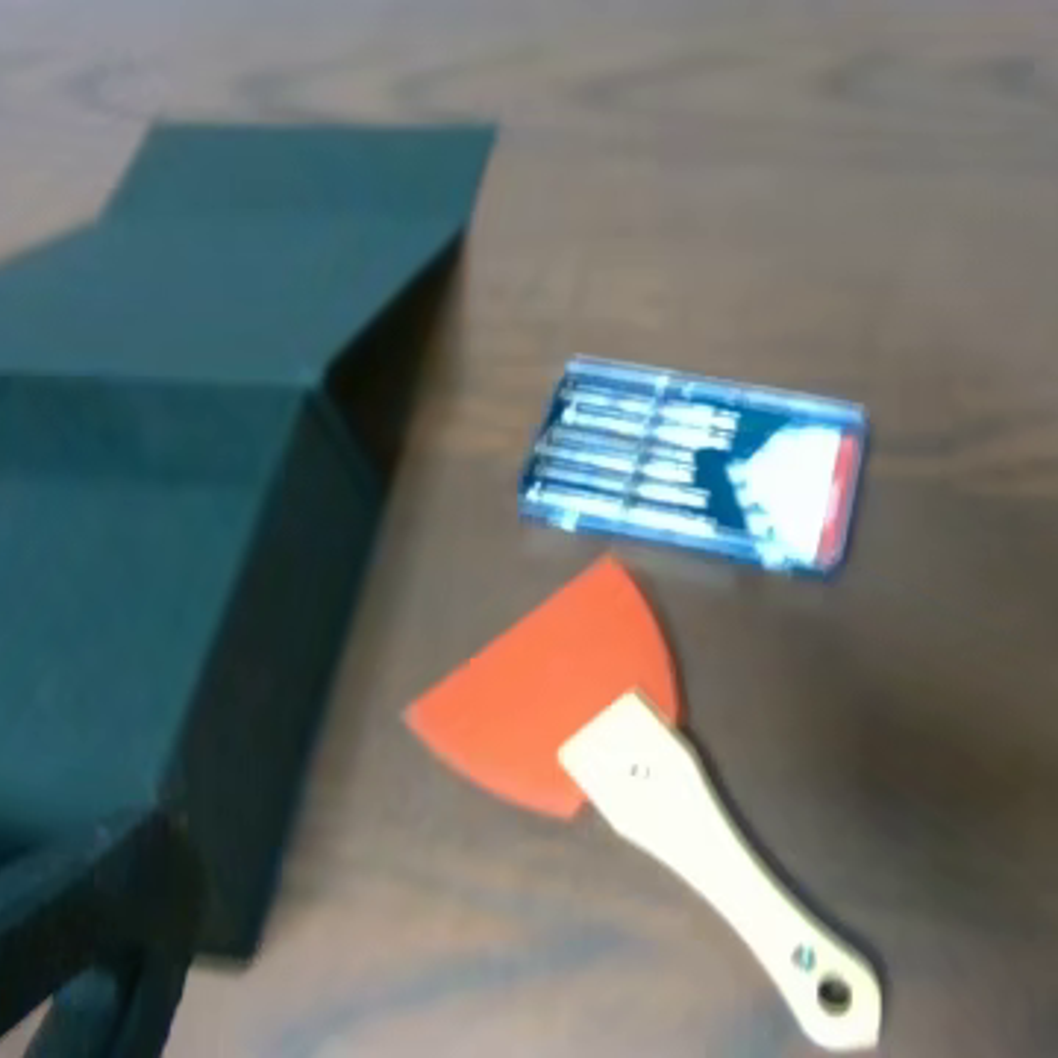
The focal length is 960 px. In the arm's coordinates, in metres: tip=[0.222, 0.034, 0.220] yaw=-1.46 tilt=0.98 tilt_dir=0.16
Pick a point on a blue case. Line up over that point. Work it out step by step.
Blue case: pixel (706, 465)
Spot straight below the gripper: (708, 1028)
Error right in the picture ≈ 0.005 m
Error up in the picture ≈ 0.202 m
Picture right, in the arm's axes = (cos(yaw), sin(yaw)) = (cos(-1.46), sin(-1.46)) = (0.111, -0.994)
Picture up, in the arm's axes = (-sin(yaw), cos(yaw)) = (0.994, 0.111)
Move = error right * picture right + error up * picture up = 0.005 * (0.111, -0.994) + 0.202 * (0.994, 0.111) = (0.201, 0.017) m
New position = tip + move = (0.222, 0.034) + (0.201, 0.017) = (0.423, 0.051) m
Length of the move = sqrt(0.201^2 + 0.017^2) = 0.202 m
Lined up to begin with (within 0.02 m)? 0.202 >= 0.02, so no
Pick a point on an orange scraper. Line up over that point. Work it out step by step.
Orange scraper: pixel (551, 718)
Spot straight below the gripper: (708, 1028)
Error right in the picture ≈ -0.052 m
Error up in the picture ≈ 0.096 m
Picture right, in the arm's axes = (cos(yaw), sin(yaw)) = (cos(-1.46), sin(-1.46)) = (0.111, -0.994)
Picture up, in the arm's axes = (-sin(yaw), cos(yaw)) = (0.994, 0.111)
Move = error right * picture right + error up * picture up = -0.052 * (0.111, -0.994) + 0.096 * (0.994, 0.111) = (0.090, 0.062) m
New position = tip + move = (0.222, 0.034) + (0.090, 0.062) = (0.312, 0.096) m
Length of the move = sqrt(0.090^2 + 0.062^2) = 0.109 m
Lined up to begin with (within 0.02 m)? 0.109 >= 0.02, so no
